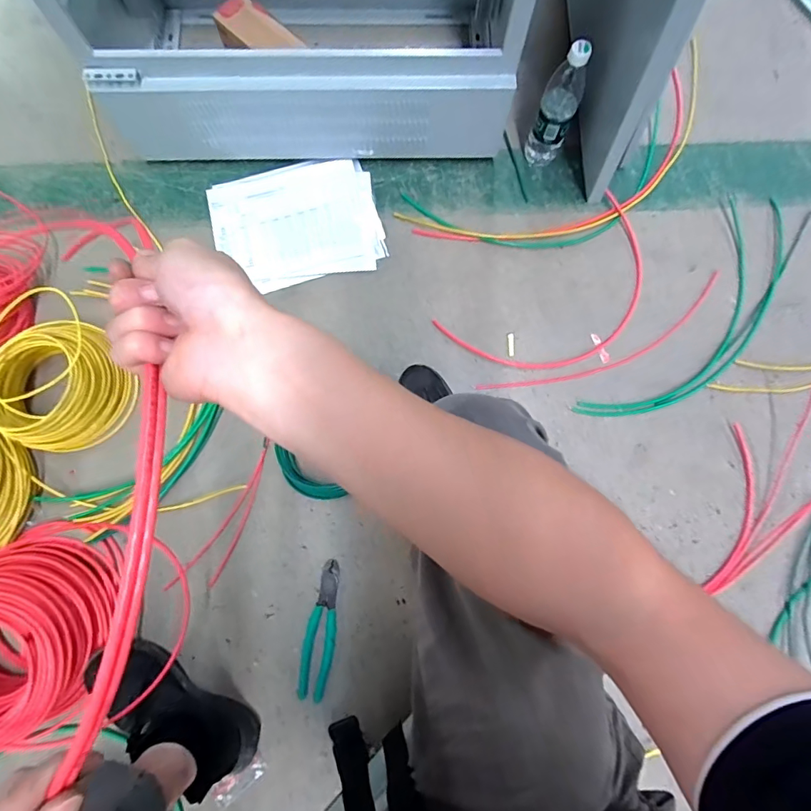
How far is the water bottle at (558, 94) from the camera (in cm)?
82.6
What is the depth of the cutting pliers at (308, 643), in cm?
73.7
